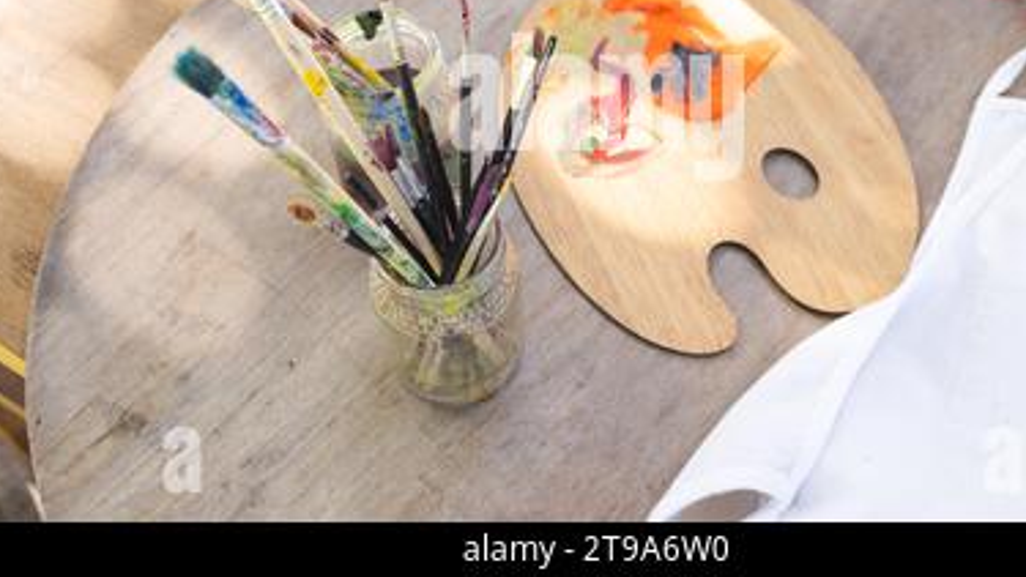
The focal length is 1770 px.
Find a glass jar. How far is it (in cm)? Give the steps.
Location: (455, 326)
Endpoints: (406, 384), (515, 252)
Apparent size = sqrt((515 - 406)**2 + (384 - 252)**2) = 171 px
Physical size ~ 12.3 cm
Distance = focal length * physical size / apparent size = 1770 * 12.3 / 171 = 127.3 cm
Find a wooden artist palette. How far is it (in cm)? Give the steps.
Location: (707, 157)
Endpoints: (523, 28), (906, 261)
Apparent size = sqrt((906 - 523)**2 + (261 - 28)**2) = 448 px
Physical size ~ 36.6 cm
Distance = focal length * physical size / apparent size = 1770 * 36.6 / 448 = 144.6 cm
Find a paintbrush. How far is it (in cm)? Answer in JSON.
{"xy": [302, 58], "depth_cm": 111.8}
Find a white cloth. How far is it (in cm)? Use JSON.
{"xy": [1002, 334], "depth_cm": 127.5}
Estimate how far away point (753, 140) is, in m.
1.457
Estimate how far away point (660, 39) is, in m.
1.522
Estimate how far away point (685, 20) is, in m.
1.536
